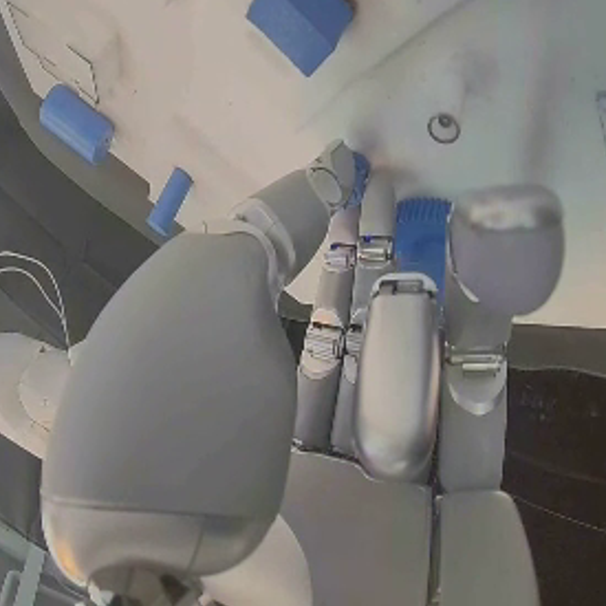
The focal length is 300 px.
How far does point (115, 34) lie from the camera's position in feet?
0.357

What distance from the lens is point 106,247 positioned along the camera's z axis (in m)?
1.009

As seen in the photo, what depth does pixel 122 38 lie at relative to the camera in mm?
112

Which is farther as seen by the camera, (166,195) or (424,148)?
(166,195)

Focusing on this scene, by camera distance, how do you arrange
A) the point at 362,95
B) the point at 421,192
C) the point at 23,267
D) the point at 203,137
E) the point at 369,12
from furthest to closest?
the point at 23,267 → the point at 203,137 → the point at 421,192 → the point at 362,95 → the point at 369,12

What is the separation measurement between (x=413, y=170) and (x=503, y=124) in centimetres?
4.5

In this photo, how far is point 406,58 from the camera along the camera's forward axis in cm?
7.8

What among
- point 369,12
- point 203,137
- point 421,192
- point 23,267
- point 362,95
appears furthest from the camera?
point 23,267

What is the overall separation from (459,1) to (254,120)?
0.331 feet

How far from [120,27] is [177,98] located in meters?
0.045

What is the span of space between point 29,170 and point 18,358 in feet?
3.248

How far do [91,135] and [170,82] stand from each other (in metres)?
0.119

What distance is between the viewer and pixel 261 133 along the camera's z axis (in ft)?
0.452

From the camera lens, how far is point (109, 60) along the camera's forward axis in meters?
0.119

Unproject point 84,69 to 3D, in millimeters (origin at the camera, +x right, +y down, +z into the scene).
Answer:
(-116, -100, 113)

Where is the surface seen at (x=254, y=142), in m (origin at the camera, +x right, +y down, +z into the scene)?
(-0.025, -0.068, 0.147)

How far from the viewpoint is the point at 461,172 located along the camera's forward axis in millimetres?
107

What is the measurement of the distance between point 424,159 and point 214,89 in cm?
9.8

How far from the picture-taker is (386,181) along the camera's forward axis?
12.9cm

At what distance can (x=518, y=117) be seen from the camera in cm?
7.4

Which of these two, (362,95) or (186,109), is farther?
(186,109)

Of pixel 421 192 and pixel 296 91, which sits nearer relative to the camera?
pixel 296 91

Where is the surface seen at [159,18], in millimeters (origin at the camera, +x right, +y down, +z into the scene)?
(-60, -97, 95)
